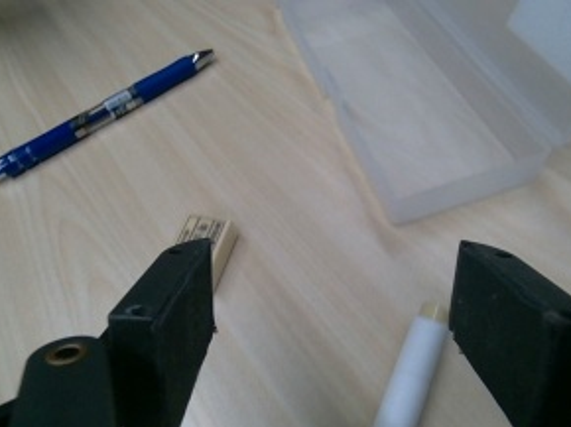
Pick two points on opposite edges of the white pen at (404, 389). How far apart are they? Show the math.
Real span ≈ 1.2 cm
Edges: (389, 384), (426, 398)
Apparent span = √((426 − 389)² + (398 − 384)²) = 40 px
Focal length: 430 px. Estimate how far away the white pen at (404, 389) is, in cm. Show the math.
Depth = focal length × real span / apparent span = 430 × 1.2 / 40 = 12.9 cm
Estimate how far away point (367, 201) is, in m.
0.197
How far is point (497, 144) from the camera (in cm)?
20.5
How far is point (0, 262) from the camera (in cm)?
20.7
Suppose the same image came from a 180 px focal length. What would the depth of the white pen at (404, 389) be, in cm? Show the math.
Depth = focal length × real span / apparent span = 180 × 1.2 / 40 = 5.4 cm
